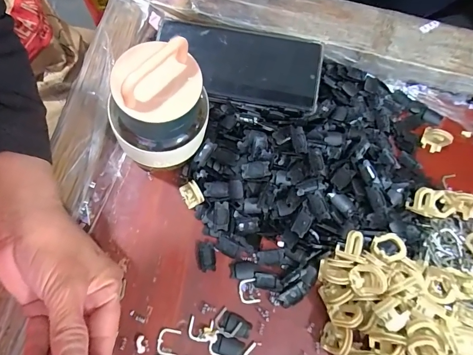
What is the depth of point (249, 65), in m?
0.32
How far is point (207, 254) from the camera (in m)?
0.28
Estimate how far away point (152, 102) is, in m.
0.22
